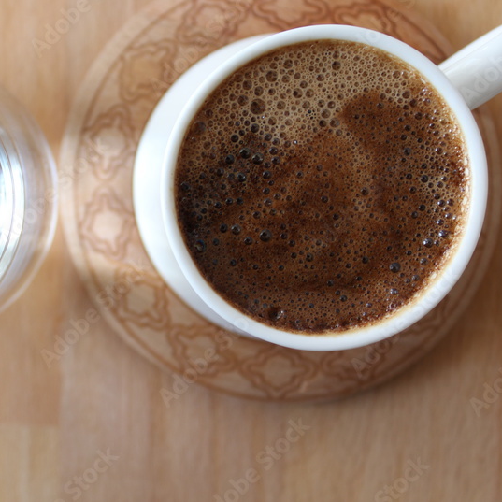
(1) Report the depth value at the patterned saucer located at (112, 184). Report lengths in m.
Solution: 0.233 meters
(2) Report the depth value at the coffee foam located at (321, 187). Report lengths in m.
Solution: 0.203 meters
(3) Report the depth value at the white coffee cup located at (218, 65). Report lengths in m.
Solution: 0.207 meters
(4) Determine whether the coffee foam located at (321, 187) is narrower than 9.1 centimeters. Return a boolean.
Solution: true
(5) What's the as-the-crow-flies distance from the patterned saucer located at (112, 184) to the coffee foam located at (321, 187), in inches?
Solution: 2.1 inches
